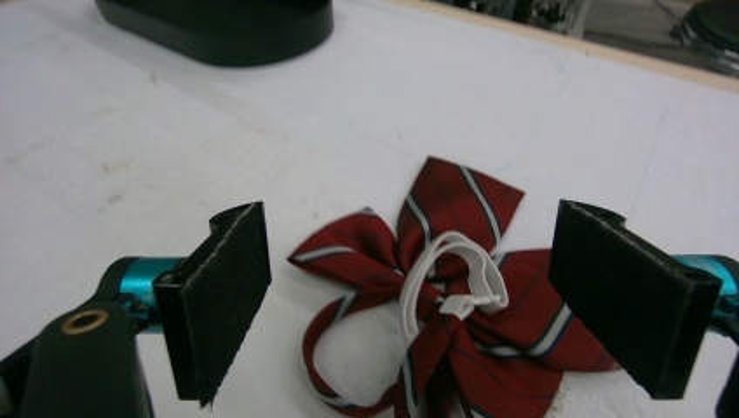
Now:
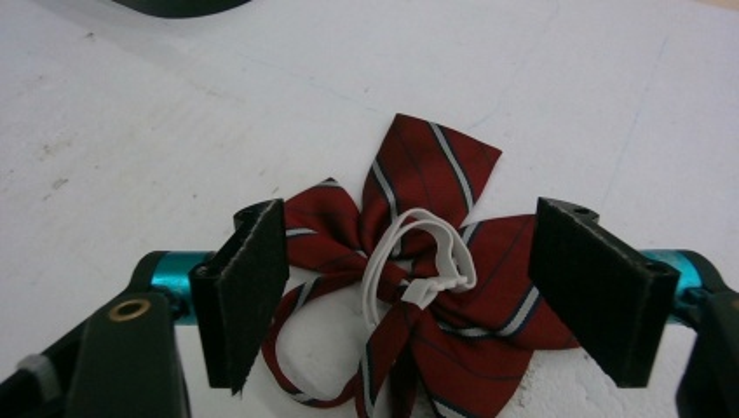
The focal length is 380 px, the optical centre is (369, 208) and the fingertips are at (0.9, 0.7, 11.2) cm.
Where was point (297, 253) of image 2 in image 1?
[339, 268]
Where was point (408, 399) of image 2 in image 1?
[445, 410]
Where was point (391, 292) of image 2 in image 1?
[427, 309]
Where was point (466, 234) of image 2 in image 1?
[495, 261]
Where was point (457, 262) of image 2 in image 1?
[489, 282]
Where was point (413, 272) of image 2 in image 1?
[447, 292]
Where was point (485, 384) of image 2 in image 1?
[519, 401]
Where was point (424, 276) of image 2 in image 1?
[459, 293]
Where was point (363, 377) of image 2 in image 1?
[405, 381]
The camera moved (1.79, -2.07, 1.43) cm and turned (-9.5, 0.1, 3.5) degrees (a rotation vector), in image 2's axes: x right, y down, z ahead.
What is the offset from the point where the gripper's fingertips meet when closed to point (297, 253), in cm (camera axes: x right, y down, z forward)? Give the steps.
Same point in image 1: (339, 268)
Lens distortion: small
Corrected for the turn = (339, 268) rotated by (9.5, -0.1, -3.5) degrees = (340, 206)
Parallax in y = 206 - 253 = -47 px
Pixels from centre = 206 - 208 = -2 px
Depth = (focal length * move down - pixels from centre * move ahead) / parallax = (380 * (-2.07) - (-2) * 1.43) / (-47) = (-786.6 - (-2.86)) / (-47) = -783.74 / (-47) = 16.7 cm
Right of the camera = (x - centre x) * depth / focal length = (297 - 369) * 16.7 / 380 = -3.2 cm
Down from the camera = (y - centre y) * depth / focal length = (253 - 208) * 16.7 / 380 = 2.0 cm
Offset = (right, down, depth) - fingertips = (-3.2, 2.0, 16.7) - (0.9, 0.7, 11.2) = (-4.1, 1.3, 5.5) cm
Between the fingers? no
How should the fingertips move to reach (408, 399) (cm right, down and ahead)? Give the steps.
Same point in image 1: (445, 410)
Lens distortion: small
Corrected for the turn = (445, 410) rotated by (9.5, -0.1, -3.5) degrees = (449, 331)
Parallax in y = 331 - 399 = -68 px
Pixels from centre = 331 - 208 = 123 px
Depth = (focal length * move down - pixels from centre * move ahead) / parallax = (380 * (-2.07) - 123 * 1.43) / (-68) = (-786.6 - 175.89) / (-68) = -962.49 / (-68) = 14.2 cm
Right of the camera = (x - centre x) * depth / focal length = (408 - 369) * 14.2 / 380 = 1.5 cm
Down from the camera = (y - centre y) * depth / focal length = (399 - 208) * 14.2 / 380 = 7.1 cm
Offset = (right, down, depth) - fingertips = (1.5, 7.1, 14.2) - (0.9, 0.7, 11.2) = (0.6, 6.4, 3.0) cm
Between the fingers? no
